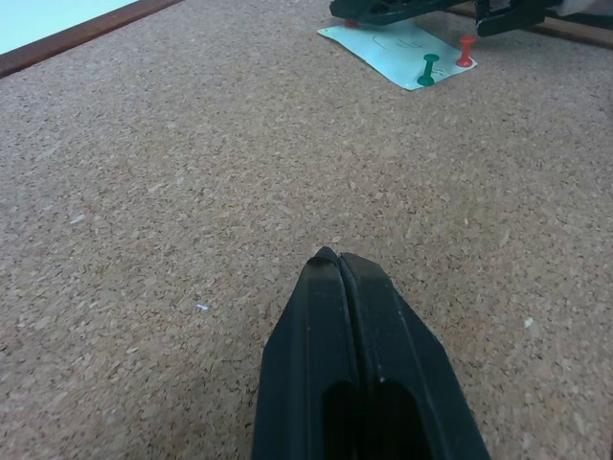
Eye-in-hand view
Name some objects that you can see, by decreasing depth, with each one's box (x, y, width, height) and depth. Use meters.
light blue paper: [318, 21, 159, 69], 0.190 m
red push pin: [456, 35, 20, 32], 0.182 m
green push pin: [418, 54, 22, 32], 0.171 m

